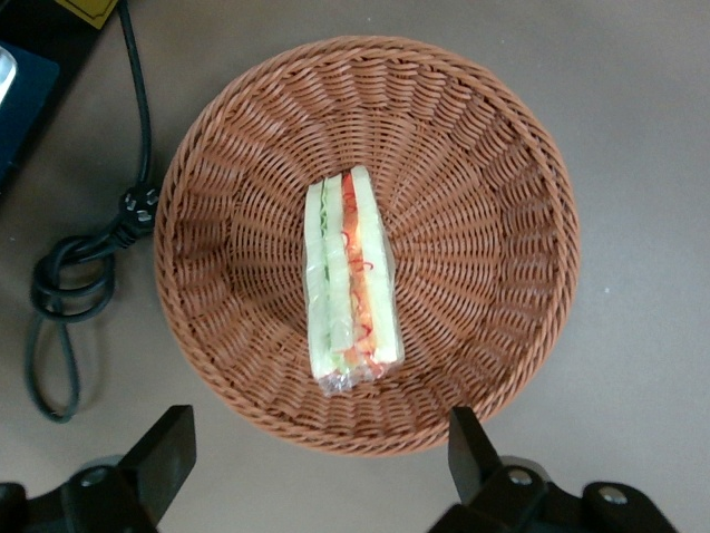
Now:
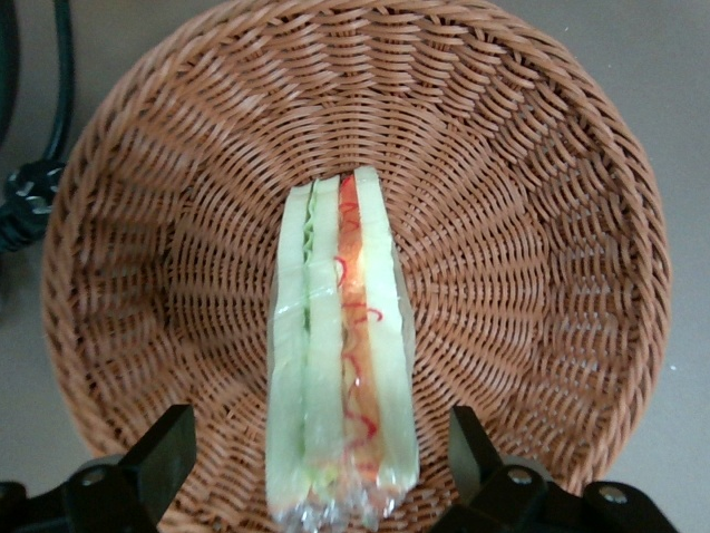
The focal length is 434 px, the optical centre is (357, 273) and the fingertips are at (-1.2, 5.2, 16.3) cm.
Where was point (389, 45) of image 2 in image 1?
[367, 78]
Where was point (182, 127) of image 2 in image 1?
[231, 152]
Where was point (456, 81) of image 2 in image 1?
[418, 97]
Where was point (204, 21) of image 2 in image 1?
[240, 82]
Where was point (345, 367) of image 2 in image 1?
[352, 298]
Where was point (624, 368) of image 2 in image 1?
[552, 289]
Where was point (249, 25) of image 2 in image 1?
[270, 81]
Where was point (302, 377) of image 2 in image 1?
[326, 306]
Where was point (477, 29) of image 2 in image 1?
[425, 65]
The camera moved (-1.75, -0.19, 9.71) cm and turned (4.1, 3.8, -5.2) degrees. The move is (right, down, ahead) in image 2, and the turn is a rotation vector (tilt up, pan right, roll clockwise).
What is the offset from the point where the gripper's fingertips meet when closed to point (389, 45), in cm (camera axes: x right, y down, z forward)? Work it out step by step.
Same point in image 1: (367, 78)
Lens distortion: small
Without the rotation = (367, 78) rotated by (-4.1, -3.8, 5.2) degrees = (354, 115)
Shift in y = 115 - 45 = 70 px
Pixels from centre = 115 - 273 = -158 px
Depth = (focal length × move down - pixels from centre × move ahead) / shift = (434 × (-0.19) - (-158) × 9.71) / 70 = (-82.46 - (-1534.18)) / 70 = 1451.72 / 70 = 20.7 cm
Right of the camera = (x - centre x) × depth / focal length = (389 - 357) × 20.7 / 434 = 1.5 cm
Down from the camera = (y - centre y) × depth / focal length = (45 - 273) × 20.7 / 434 = -10.9 cm
From the fingertips = (right, down, depth) - fingertips = (1.5, -10.9, 20.7) - (-1.2, 5.2, 16.3) = (2.7, -16.1, 4.4) cm
Would the fingertips close on that exact spot? no
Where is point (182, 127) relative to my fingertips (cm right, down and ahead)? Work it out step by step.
Same point in image 1: (231, 152)
Lens distortion: small
Without the rotation = (231, 152) rotated by (-4.1, -3.8, 5.2) degrees = (212, 171)
Shift in y = 171 - 127 = 44 px
Pixels from centre = 171 - 273 = -102 px
Depth = (focal length × move down - pixels from centre × move ahead) / shift = (434 × (-0.19) - (-102) × 9.71) / 44 = (-82.46 - (-990.42)) / 44 = 907.96 / 44 = 20.6 cm
Right of the camera = (x - centre x) × depth / focal length = (182 - 357) × 20.6 / 434 = -8.3 cm
Down from the camera = (y - centre y) × depth / focal length = (127 - 273) × 20.6 / 434 = -6.9 cm
From the fingertips = (right, down, depth) - fingertips = (-8.3, -6.9, 20.6) - (-1.2, 5.2, 16.3) = (-7.1, -12.1, 4.3) cm
Would the fingertips close on that exact spot? no
